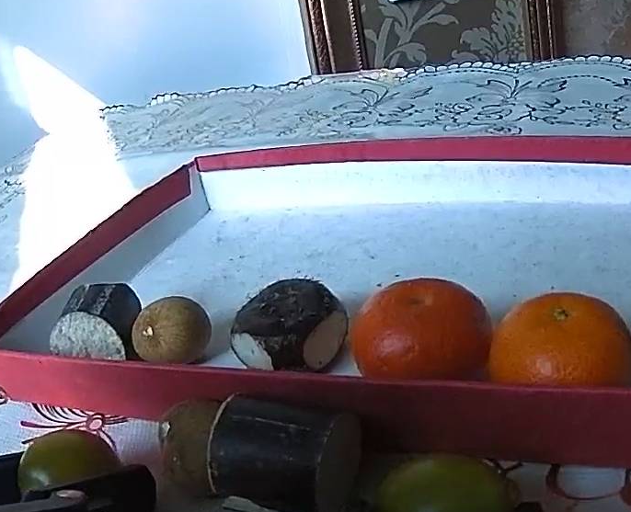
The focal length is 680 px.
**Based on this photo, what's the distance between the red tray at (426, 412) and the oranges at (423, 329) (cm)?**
3.1

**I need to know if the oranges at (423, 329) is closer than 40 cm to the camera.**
yes

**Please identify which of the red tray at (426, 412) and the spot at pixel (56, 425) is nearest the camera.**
red tray at (426, 412)

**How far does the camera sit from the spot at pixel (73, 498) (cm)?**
15.0

